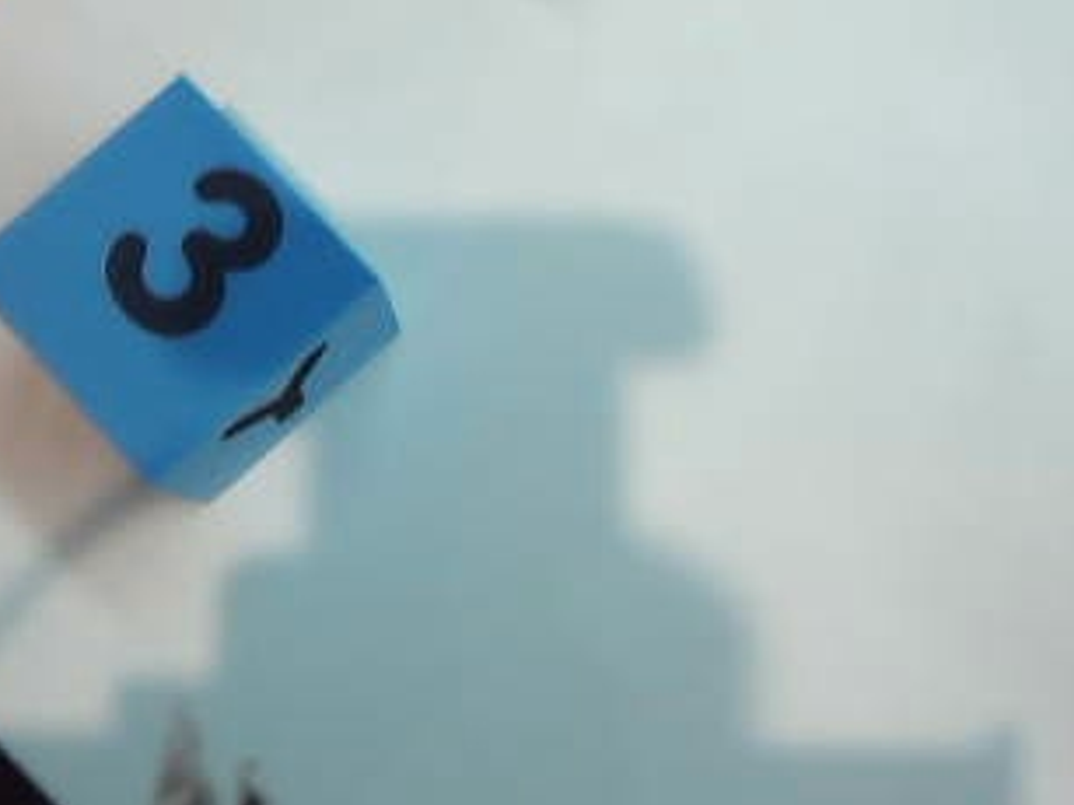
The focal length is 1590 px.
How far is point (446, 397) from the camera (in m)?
0.302
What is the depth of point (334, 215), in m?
0.312
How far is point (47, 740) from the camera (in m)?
0.294
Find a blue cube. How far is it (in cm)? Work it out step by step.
Location: (176, 278)
Opposite edges: (76, 169), (299, 420)
Apparent span = sqrt((299 - 76)**2 + (420 - 169)**2) = 336 px
Actual span ~ 6.0 cm
Distance = focal length * actual span / apparent span = 1590 * 6.0 / 336 = 28.4 cm
